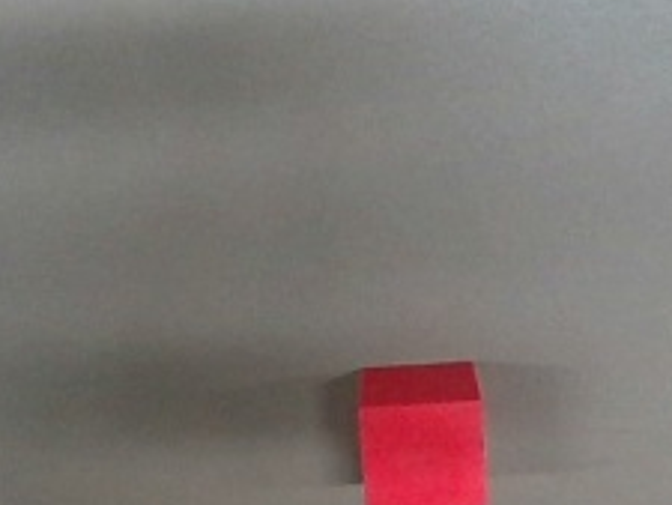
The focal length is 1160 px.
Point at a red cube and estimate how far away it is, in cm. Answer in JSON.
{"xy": [422, 410], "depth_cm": 32.9}
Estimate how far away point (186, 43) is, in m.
0.333
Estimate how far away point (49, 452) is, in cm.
37.0
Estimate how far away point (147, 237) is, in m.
0.349
